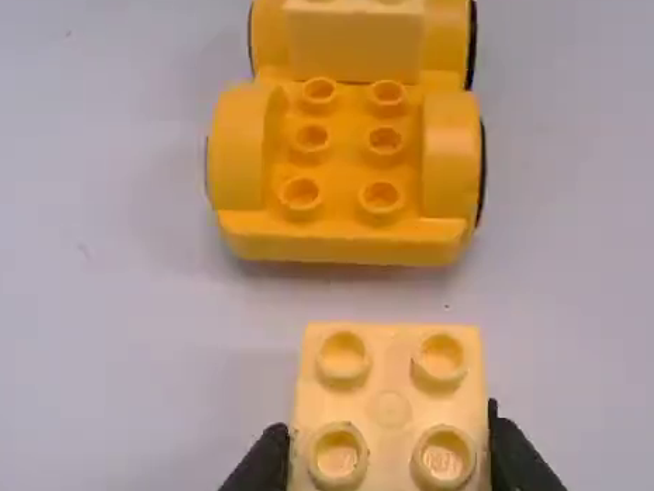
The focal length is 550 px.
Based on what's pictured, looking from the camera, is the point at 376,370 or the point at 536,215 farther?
the point at 536,215

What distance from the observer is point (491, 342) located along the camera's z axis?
0.383 feet

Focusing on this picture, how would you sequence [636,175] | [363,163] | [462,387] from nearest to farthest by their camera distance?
[462,387] < [363,163] < [636,175]

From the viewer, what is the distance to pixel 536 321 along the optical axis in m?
0.118

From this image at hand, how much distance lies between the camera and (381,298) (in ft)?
0.410

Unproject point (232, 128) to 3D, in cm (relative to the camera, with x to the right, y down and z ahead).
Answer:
(-1.9, -2.4, 11.4)

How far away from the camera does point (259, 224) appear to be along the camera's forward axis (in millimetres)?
114

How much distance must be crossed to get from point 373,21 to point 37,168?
0.098 m

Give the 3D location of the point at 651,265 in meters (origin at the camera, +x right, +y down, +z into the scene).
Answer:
(0.078, 0.005, 0.124)

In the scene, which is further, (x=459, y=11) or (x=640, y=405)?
(x=459, y=11)

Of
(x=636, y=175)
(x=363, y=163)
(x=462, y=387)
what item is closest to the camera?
(x=462, y=387)

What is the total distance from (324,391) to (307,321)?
0.107 feet

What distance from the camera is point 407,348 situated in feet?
0.308

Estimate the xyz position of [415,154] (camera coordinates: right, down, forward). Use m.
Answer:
(0.019, -0.020, 0.117)

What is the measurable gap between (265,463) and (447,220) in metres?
0.058

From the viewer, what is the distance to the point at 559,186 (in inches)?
5.52

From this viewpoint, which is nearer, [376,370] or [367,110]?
[376,370]

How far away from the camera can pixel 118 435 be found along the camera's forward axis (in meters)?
0.112

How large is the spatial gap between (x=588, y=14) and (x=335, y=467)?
176 mm

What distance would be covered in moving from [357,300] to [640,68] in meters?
0.123

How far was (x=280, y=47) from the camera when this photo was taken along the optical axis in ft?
0.444

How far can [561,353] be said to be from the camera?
0.373 ft

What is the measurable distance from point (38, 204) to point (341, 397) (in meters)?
0.101
